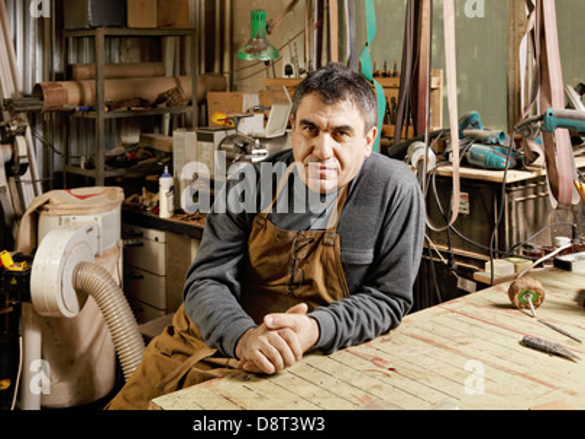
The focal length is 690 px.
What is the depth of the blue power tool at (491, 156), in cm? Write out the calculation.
Edges: (464, 155), (517, 162)
True span across the view ≈ 21.5 cm
Span in pixels = √((517 − 464)² + (162 − 155)²) = 53 px
Depth = focal length × true span ÷ span in pixels = 690 × 21.5 ÷ 53 = 279.9 cm
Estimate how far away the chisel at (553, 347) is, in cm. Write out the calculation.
Edges: (521, 339), (579, 358)
True span across the view ≈ 14.5 cm
Span in pixels = √((579 − 521)² + (358 − 339)²) = 61 px
Depth = focal length × true span ÷ span in pixels = 690 × 14.5 ÷ 61 = 164.0 cm
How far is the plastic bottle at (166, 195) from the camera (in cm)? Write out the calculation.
Edges: (166, 165), (166, 219)
True span across the view ≈ 30.8 cm
Span in pixels = 219 − 165 = 54 px
Depth = focal length × true span ÷ span in pixels = 690 × 30.8 ÷ 54 = 393.6 cm
